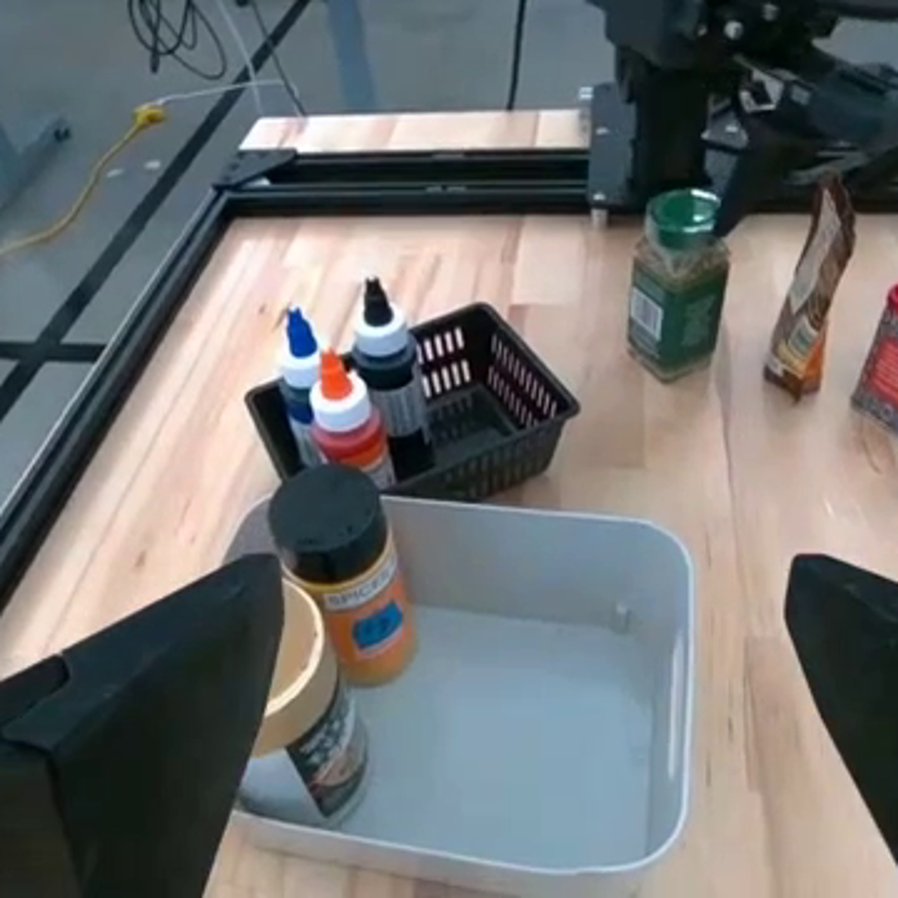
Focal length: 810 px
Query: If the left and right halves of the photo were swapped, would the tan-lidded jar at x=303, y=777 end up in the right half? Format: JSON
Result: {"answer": "yes"}
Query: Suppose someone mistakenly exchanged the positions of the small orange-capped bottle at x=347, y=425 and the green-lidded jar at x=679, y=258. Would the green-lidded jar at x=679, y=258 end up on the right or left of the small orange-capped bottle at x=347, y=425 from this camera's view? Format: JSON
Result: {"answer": "left"}
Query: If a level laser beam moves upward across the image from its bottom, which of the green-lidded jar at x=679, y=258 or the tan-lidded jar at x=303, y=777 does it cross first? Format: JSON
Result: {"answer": "the tan-lidded jar"}
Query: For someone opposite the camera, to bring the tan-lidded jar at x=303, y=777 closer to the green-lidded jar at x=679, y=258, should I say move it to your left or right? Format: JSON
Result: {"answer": "left"}
